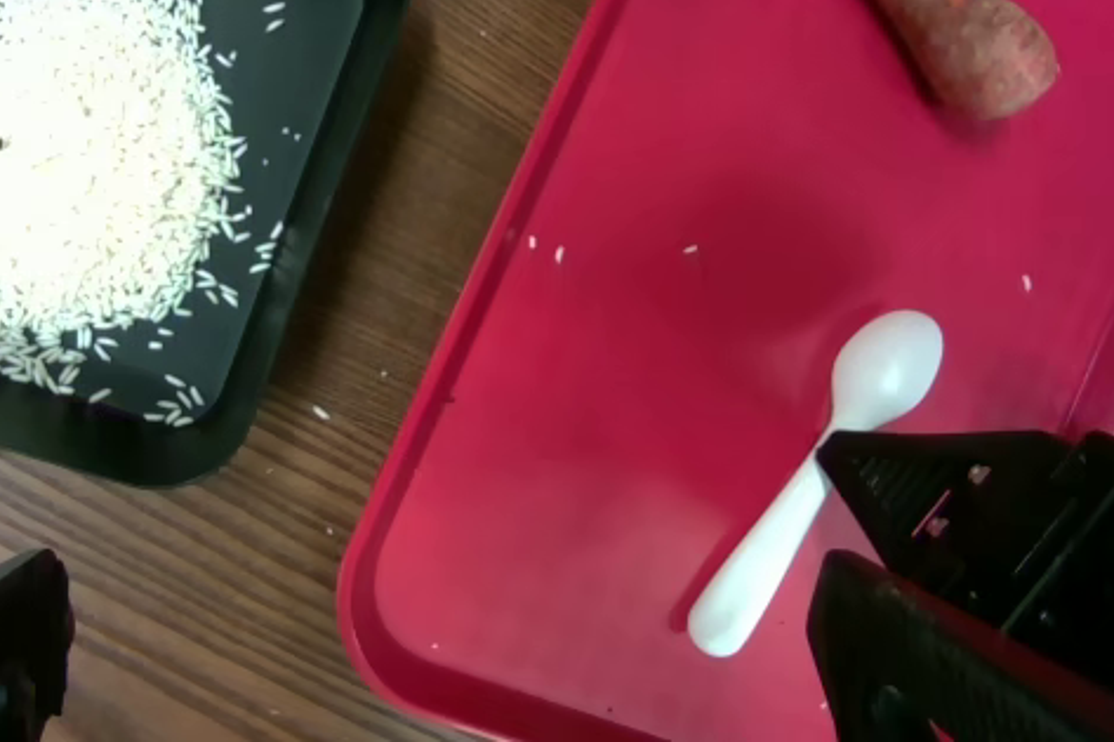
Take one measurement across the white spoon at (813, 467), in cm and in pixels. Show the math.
Real size ~ 15.9 cm
Edge pixels: (690, 637), (924, 316)
Size in pixels = sqrt((924 - 690)**2 + (637 - 316)**2) = 397 px
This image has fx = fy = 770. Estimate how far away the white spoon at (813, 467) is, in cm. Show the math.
Distance = focal length * real size / size in pixels = 770 * 15.9 / 397 = 30.8 cm
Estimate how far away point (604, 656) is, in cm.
29.4
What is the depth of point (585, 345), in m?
0.284
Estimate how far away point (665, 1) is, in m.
0.283
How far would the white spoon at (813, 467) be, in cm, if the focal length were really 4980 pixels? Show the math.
Distance = focal length * real size / size in pixels = 4980 * 15.9 / 397 = 199.5 cm
